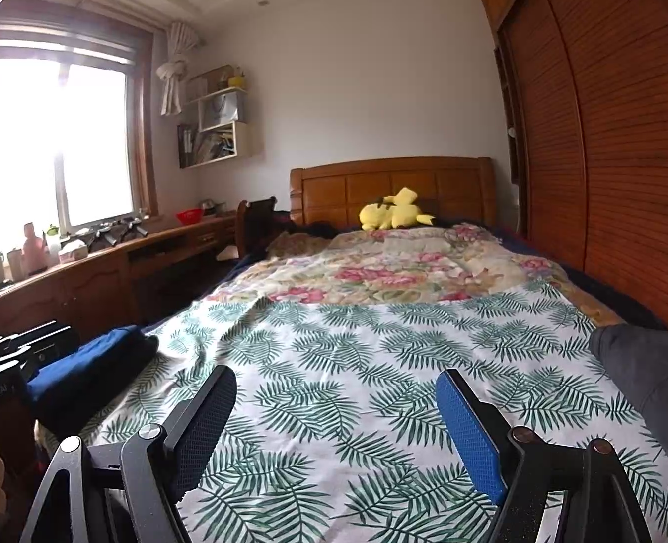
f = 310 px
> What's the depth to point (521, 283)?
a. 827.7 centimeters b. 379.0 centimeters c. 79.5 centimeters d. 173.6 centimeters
c.
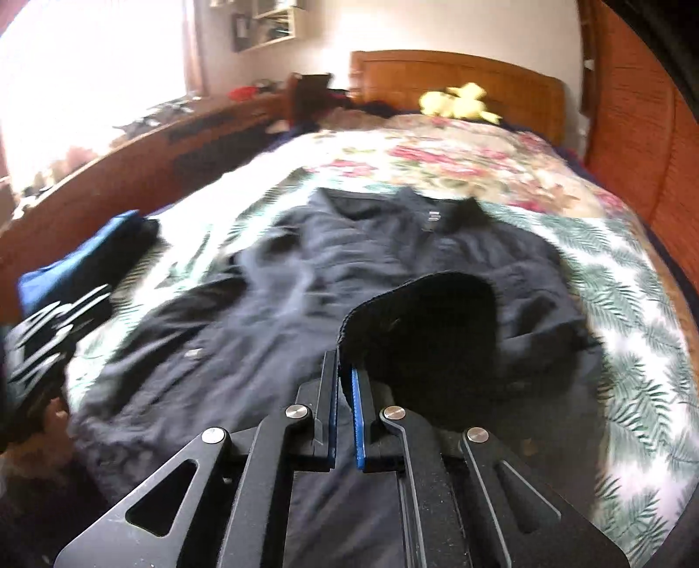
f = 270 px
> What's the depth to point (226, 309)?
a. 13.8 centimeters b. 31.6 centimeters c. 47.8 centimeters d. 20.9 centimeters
b.
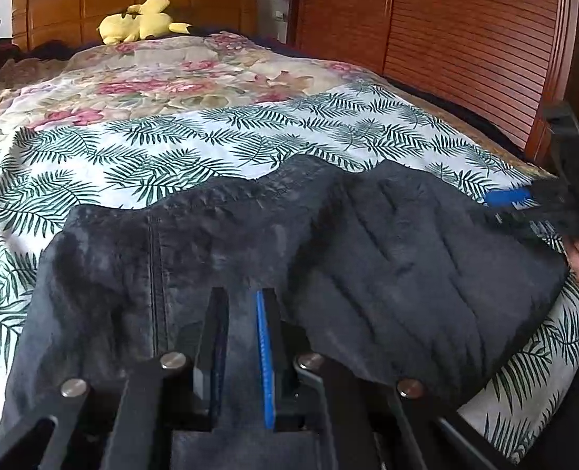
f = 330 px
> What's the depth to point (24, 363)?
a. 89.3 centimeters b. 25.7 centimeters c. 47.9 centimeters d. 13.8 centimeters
d.
